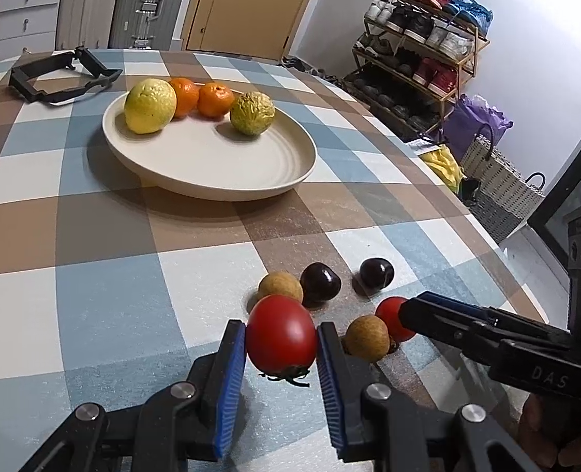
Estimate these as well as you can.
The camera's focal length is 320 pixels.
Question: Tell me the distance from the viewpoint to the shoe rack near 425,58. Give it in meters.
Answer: 1.326 meters

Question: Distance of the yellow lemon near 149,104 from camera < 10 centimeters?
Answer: nope

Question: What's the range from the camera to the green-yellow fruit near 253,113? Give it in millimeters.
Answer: 286 millimeters

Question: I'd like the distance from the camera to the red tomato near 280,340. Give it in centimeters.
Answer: 11.0 centimeters

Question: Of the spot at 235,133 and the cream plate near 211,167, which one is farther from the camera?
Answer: the spot at 235,133

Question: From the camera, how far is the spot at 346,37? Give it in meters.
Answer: 1.975 meters

